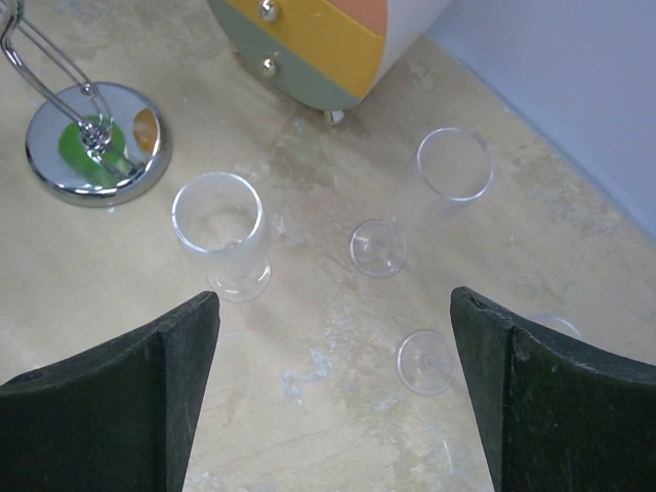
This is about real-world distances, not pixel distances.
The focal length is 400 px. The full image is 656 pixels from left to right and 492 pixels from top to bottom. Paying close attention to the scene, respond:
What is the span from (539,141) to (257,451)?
0.518 metres

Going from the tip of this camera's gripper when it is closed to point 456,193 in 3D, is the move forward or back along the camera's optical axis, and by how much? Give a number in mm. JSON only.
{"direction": "forward", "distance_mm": 144}

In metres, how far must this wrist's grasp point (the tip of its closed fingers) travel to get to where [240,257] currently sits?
0.141

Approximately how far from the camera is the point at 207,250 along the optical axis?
256 millimetres

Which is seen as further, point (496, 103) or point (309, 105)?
point (496, 103)

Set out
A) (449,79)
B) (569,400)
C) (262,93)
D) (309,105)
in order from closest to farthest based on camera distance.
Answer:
(569,400) < (309,105) < (262,93) < (449,79)

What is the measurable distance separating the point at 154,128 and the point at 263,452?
364 millimetres

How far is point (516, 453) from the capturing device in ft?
0.316

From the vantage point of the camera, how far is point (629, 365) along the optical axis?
76mm

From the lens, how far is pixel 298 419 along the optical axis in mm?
406

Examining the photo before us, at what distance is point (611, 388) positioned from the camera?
0.203 ft

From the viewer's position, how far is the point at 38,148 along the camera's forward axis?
1.382 ft

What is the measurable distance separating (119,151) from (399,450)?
43.4 cm

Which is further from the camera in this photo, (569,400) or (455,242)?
(455,242)

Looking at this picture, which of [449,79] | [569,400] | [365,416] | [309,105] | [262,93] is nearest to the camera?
[569,400]

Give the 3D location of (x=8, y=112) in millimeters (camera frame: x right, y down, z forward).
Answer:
(-367, -156, 447)

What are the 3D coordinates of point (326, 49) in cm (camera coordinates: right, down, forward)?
(-0.8, -19.0, 37.6)

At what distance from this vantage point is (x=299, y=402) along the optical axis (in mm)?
410

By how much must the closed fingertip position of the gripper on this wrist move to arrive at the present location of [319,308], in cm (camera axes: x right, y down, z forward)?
(-1.6, 4.6, 29.0)

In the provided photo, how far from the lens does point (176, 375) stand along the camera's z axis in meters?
0.110

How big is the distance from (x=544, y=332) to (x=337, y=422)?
352mm

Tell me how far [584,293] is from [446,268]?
0.594 ft

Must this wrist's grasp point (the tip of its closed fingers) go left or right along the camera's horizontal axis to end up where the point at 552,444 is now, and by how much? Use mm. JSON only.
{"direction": "right", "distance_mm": 45}

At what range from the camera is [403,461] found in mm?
409

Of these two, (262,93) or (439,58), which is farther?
(439,58)

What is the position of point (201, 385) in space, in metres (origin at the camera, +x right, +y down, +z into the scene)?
(-0.044, 0.044, 0.131)

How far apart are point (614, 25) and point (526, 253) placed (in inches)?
10.26
